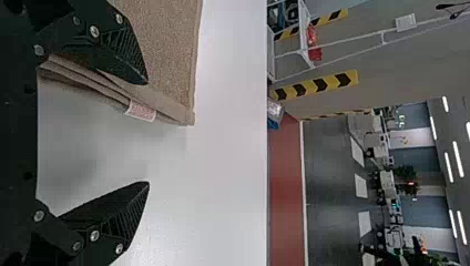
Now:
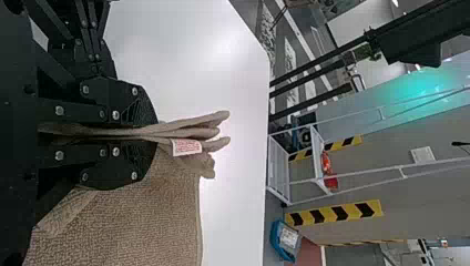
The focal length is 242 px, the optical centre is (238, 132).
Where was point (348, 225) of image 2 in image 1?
[326, 96]
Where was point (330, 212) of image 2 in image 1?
[312, 84]
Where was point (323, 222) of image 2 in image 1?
[304, 94]
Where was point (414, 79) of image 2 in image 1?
out of view
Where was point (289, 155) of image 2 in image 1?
[275, 34]
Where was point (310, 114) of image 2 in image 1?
out of view
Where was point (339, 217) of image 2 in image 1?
[319, 88]
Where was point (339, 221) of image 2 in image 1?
[319, 92]
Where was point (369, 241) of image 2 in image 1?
[342, 112]
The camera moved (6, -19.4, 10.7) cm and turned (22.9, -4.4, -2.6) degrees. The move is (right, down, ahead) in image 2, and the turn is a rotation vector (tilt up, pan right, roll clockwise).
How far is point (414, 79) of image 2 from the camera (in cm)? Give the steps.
In image 1: out of view, so can't triangulate
Depth: about 219.3 cm
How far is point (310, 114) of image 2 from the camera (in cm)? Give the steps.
In image 1: out of view, so can't triangulate
Depth: about 270.1 cm
